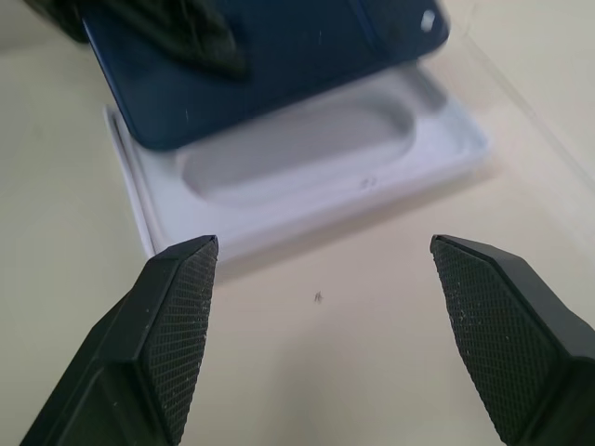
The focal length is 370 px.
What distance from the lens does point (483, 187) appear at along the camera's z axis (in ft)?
0.662

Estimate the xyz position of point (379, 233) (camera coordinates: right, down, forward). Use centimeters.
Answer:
(4.3, 0.5, 18.0)

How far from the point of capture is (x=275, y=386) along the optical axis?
113 mm

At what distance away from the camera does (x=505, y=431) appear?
6.8cm

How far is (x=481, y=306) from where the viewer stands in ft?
0.251

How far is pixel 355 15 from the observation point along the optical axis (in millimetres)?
186

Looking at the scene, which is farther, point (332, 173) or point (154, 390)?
point (332, 173)

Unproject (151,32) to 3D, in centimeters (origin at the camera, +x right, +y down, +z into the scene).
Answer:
(-6.2, -8.4, 16.0)

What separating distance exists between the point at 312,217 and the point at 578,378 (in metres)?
0.134

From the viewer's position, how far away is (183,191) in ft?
0.602

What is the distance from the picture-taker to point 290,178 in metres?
0.193

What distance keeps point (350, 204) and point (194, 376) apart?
0.129 metres

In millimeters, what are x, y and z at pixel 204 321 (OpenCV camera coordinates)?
(-21, 23, 85)

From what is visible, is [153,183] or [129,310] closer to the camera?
[129,310]

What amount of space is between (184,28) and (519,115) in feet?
0.691

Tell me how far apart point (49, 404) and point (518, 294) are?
0.261 feet

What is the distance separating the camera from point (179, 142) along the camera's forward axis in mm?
169

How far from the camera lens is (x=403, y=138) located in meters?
0.214

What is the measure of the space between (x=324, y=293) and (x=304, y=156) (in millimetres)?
80

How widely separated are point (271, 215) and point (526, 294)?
12.7cm

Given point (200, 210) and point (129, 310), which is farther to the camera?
point (200, 210)
